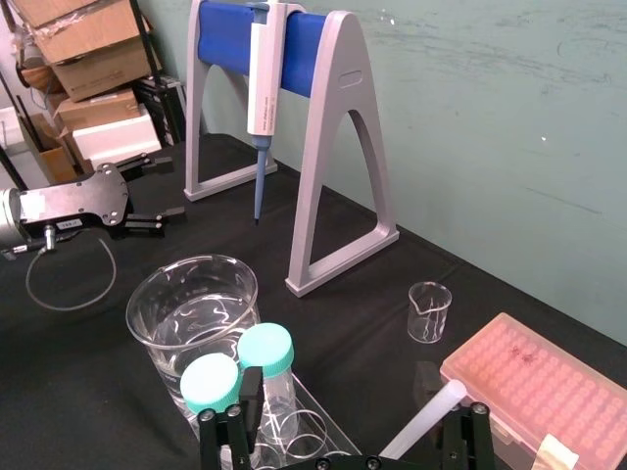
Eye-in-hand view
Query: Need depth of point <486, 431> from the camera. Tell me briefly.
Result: Depth: 14.3 centimeters.
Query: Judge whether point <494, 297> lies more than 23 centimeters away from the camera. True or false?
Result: True.
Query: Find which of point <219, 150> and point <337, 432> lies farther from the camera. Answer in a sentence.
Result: Point <219, 150> is deeper.
